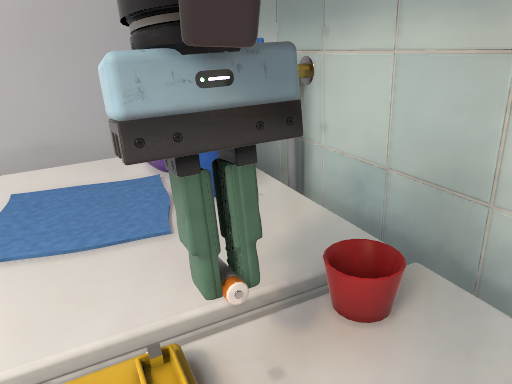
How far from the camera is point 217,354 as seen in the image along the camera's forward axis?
0.299 m

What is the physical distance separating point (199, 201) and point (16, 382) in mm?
224

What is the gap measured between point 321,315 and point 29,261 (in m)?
0.334

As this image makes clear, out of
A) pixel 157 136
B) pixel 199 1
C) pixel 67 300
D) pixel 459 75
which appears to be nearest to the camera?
pixel 199 1

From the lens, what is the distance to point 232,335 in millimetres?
318

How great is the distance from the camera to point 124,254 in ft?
1.481

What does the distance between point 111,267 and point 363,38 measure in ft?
1.393

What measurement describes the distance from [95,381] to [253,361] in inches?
4.26

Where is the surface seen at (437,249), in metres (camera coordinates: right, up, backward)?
(0.221, -0.070, -0.478)

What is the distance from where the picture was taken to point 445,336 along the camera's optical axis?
304 millimetres

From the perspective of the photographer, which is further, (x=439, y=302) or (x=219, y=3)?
(x=439, y=302)

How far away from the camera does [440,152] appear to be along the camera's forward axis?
0.446 m

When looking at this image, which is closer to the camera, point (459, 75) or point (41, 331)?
point (41, 331)

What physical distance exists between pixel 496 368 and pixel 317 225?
0.253 m

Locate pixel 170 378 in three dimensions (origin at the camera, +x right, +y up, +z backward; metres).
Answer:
(-0.054, -0.117, -0.247)

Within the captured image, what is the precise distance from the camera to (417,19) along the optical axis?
0.439 m

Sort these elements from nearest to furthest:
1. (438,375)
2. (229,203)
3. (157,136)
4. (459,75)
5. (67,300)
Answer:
1. (157,136)
2. (229,203)
3. (438,375)
4. (67,300)
5. (459,75)

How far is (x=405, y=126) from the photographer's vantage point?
1.593ft

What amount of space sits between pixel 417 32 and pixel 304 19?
0.240 m

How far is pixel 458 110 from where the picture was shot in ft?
1.360

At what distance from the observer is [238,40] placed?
0.400ft

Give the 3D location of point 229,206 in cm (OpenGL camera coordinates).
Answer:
(-1.5, -0.8, -21.8)

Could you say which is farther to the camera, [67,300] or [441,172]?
[441,172]
